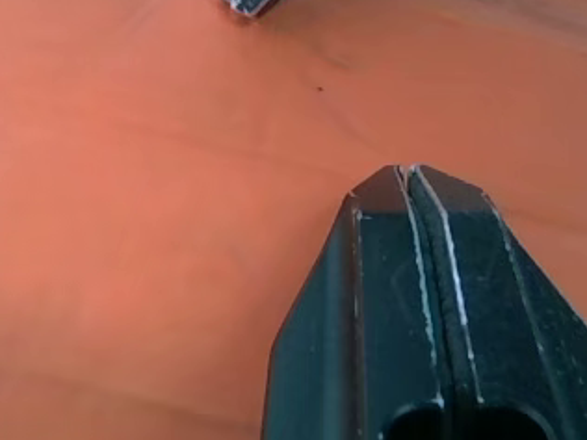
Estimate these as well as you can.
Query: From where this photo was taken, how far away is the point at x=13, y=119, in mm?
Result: roughly 99 mm
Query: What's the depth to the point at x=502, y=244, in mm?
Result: roughly 71 mm
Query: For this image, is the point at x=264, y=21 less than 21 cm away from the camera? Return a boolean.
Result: true
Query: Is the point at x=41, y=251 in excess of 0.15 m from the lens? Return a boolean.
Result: false
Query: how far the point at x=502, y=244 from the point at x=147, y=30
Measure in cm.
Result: roughly 6.6 cm
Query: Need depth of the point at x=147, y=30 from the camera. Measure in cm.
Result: roughly 11.1 cm
